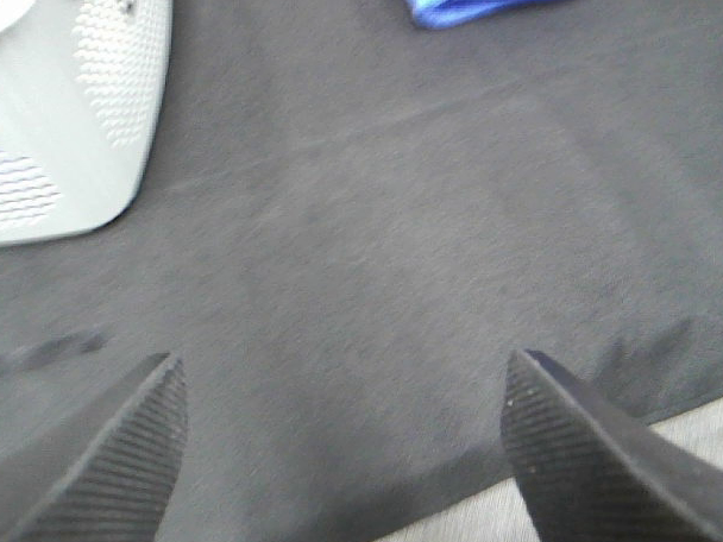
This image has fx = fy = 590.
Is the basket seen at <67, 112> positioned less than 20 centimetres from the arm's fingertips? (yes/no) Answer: no
